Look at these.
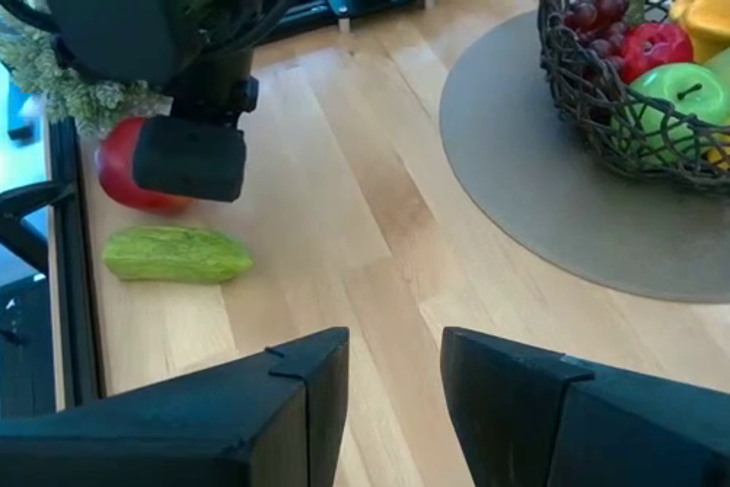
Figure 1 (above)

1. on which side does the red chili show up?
right
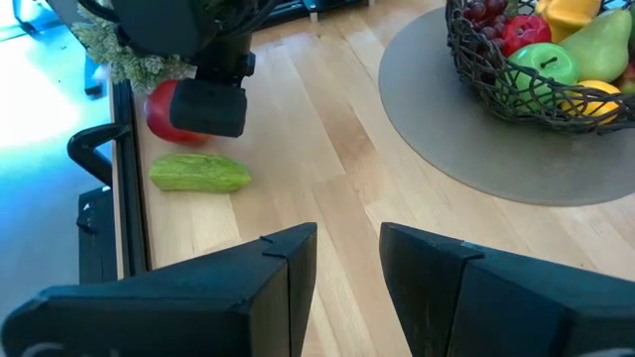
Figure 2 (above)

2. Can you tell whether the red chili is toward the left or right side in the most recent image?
right
